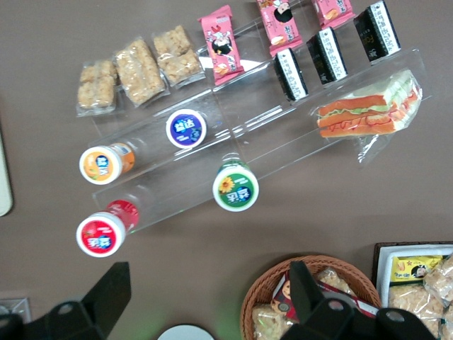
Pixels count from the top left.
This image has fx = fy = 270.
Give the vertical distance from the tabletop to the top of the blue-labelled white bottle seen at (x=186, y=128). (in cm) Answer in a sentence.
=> It reaches 16.4 centimetres.
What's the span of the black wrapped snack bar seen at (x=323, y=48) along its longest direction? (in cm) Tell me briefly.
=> around 7.1 centimetres
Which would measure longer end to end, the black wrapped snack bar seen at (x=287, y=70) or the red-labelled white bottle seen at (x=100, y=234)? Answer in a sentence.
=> The red-labelled white bottle is physically larger.
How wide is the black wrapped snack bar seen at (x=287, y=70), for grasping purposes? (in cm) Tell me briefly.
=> The black wrapped snack bar seen at (x=287, y=70): about 3.4 centimetres.
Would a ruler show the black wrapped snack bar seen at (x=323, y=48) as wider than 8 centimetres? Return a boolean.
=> False
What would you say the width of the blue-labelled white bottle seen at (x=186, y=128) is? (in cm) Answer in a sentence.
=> I'd say 5.8 centimetres.
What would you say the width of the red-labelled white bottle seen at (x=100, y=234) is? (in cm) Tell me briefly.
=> roughly 5.1 centimetres
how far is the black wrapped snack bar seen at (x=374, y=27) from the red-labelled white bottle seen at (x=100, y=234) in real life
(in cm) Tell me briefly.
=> Around 46.7 centimetres.
